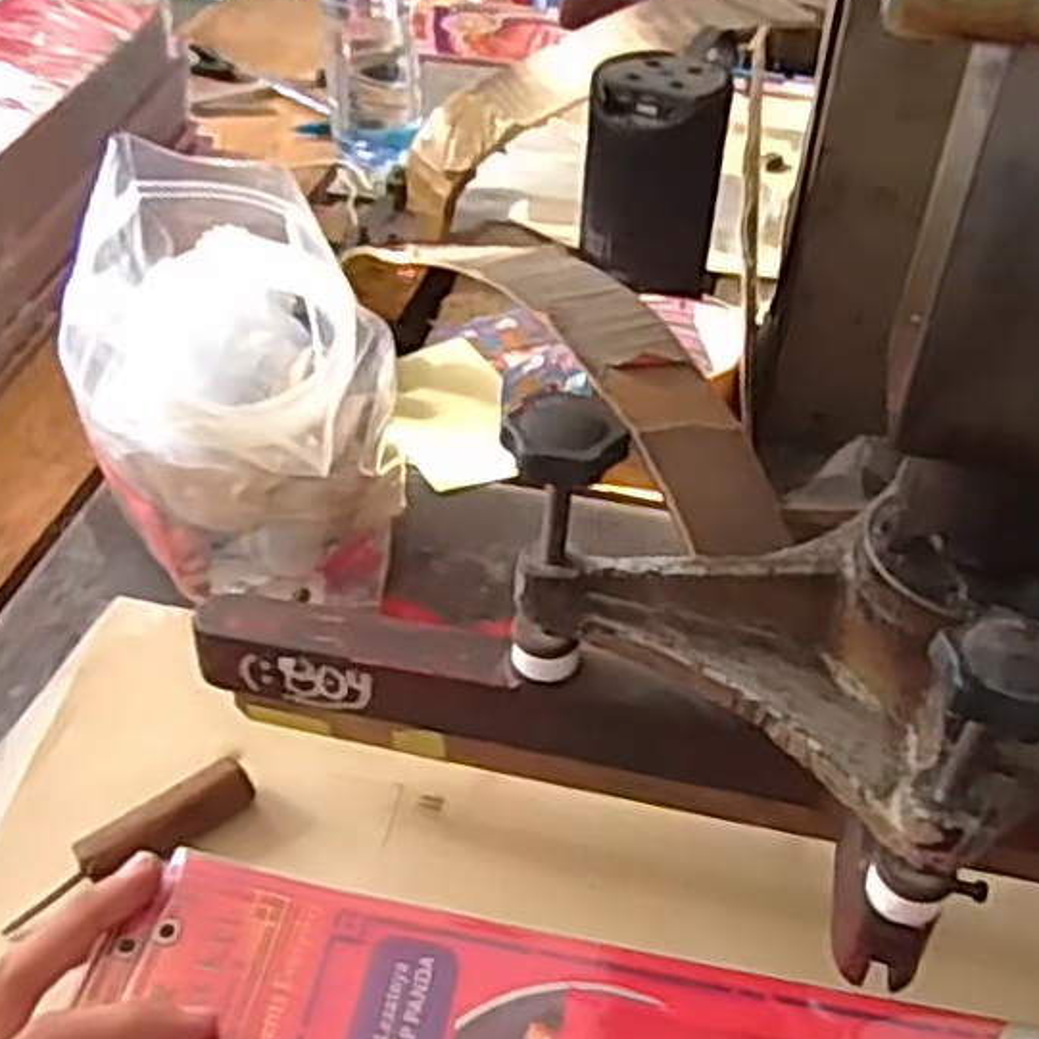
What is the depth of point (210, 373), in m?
0.455
